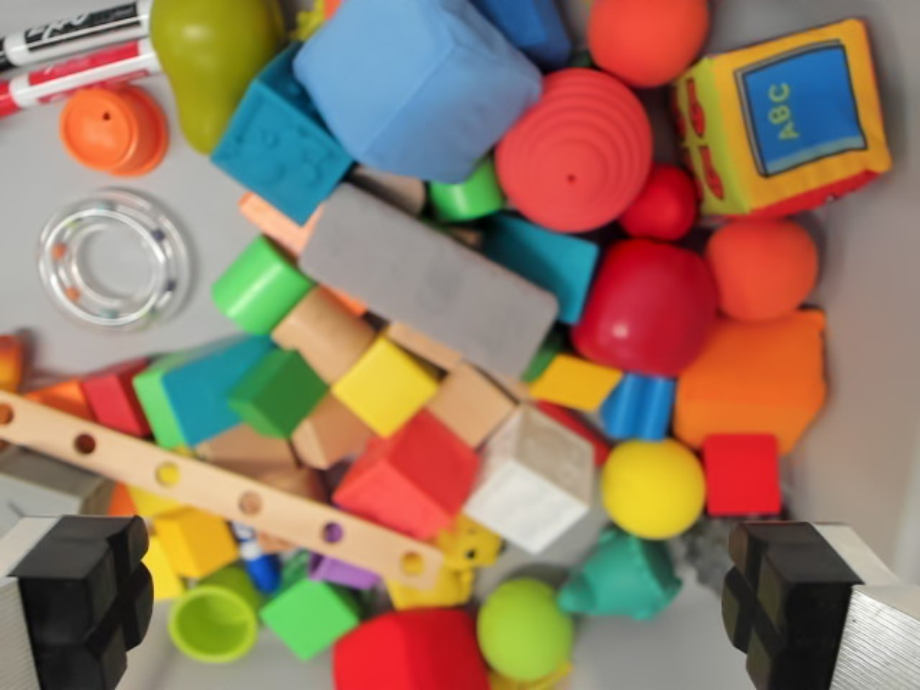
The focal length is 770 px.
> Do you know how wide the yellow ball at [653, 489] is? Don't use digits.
Six centimetres.
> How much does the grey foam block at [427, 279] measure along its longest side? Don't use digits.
Thirteen centimetres.
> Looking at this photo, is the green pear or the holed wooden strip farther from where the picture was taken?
The holed wooden strip.
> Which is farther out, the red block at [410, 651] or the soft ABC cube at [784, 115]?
The red block.
